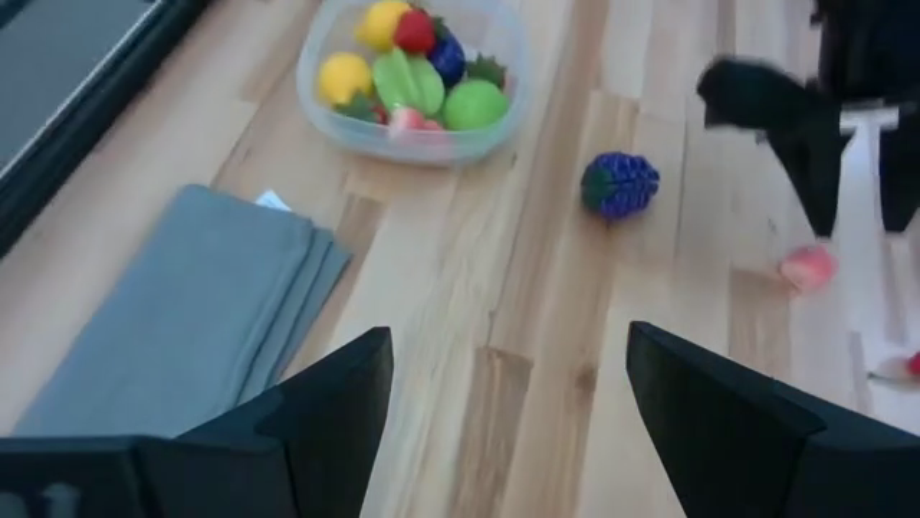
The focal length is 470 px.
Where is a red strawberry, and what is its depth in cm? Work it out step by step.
Position in the image: (413, 38)
Edges: (396, 31), (434, 31)
Apparent size = 434 - 396 = 38 px
True size ≈ 3.0 cm
Depth = focal length * true size / apparent size = 470 * 3.0 / 38 = 37.1 cm
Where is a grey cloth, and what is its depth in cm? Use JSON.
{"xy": [190, 338], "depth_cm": 28.7}
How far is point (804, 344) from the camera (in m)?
0.334
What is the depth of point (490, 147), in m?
0.334
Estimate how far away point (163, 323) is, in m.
0.289
